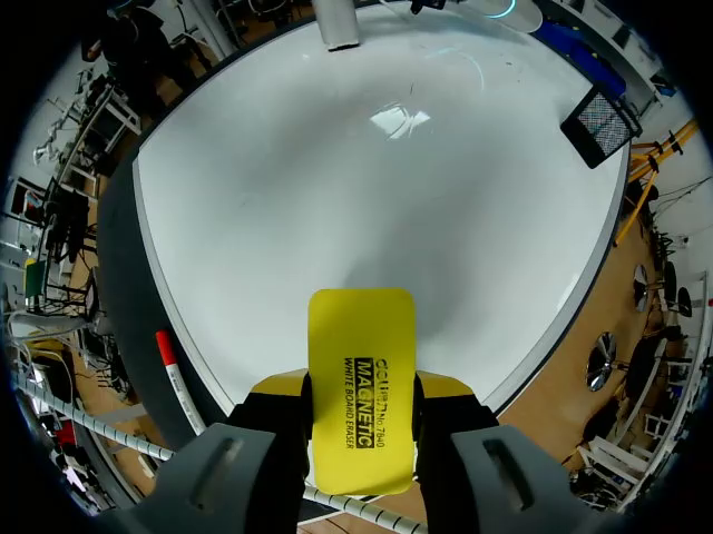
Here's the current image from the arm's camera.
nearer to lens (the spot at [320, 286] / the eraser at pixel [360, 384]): eraser at pixel [360, 384]
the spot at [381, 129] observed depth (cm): 18.6
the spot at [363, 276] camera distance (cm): 16.8
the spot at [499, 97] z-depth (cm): 18.6
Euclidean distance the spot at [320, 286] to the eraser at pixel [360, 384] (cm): 9.1
